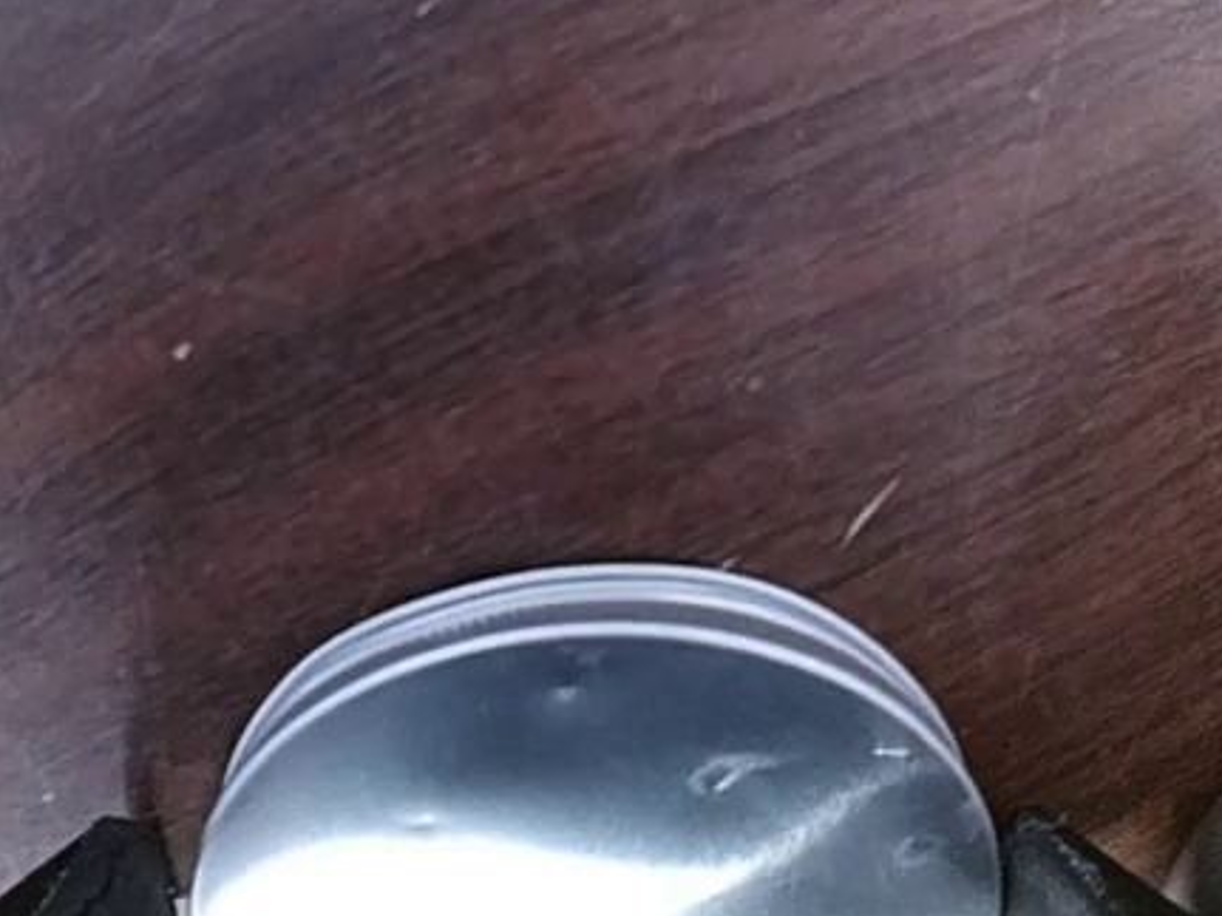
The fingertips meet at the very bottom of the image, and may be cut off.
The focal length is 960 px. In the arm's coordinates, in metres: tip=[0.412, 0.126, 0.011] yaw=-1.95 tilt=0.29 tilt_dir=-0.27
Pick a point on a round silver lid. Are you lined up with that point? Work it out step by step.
Round silver lid: pixel (582, 809)
Going straight down, the gripper lands at: (570, 885)
Error right in the image ~ 0.001 m
Error up in the image ~ 0.019 m
Image right, in the arm's axes = (cos(yaw), sin(yaw)) = (cos(-1.95), sin(-1.95)) = (-0.370, -0.929)
Image up, in the arm's axes = (-sin(yaw), cos(yaw)) = (0.929, -0.370)
Move = error right * image right + error up * image up = 0.001 * (-0.370, -0.929) + 0.019 * (0.929, -0.370) = (0.017, -0.008) m
Goal = tip + move = (0.412, 0.126) + (0.017, -0.008) = (0.429, 0.118) m
Length of the move = sqrt(0.017**2 + (-0.008)**2) = 0.019 m
Lined up (within 0.02 m)? 0.019 < 0.02, so yes
